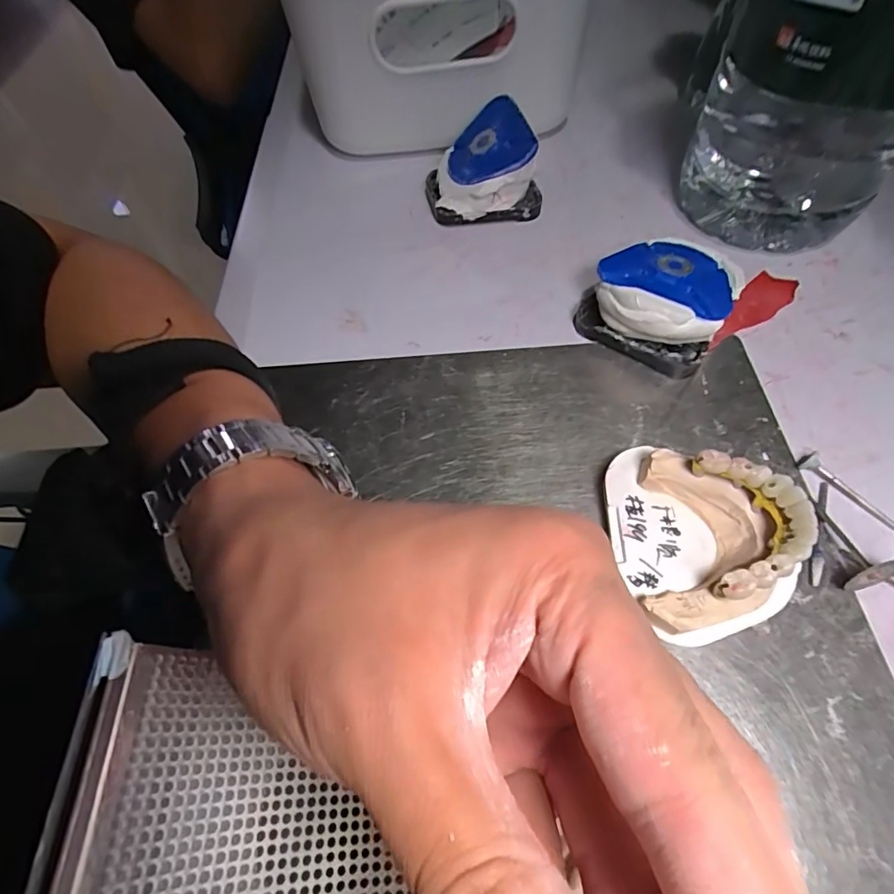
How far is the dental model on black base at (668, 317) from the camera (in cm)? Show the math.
Endpoints: (597, 265), (724, 325)
Physical span ≈ 7.2 cm
Apparent span = √((724 − 597)² + (325 − 265)²) = 140 px
Focal length ≈ 500 px
Depth = focal length × physical span ÷ apparent span = 500 × 7.2 ÷ 140 = 25.7 cm
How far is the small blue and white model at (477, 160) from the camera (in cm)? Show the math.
Endpoints: (499, 95), (499, 219)
Physical span ≈ 7.8 cm
Apparent span = 219 − 95 = 124 px
Depth = focal length × physical span ÷ apparent span = 500 × 7.8 ÷ 124 = 31.5 cm
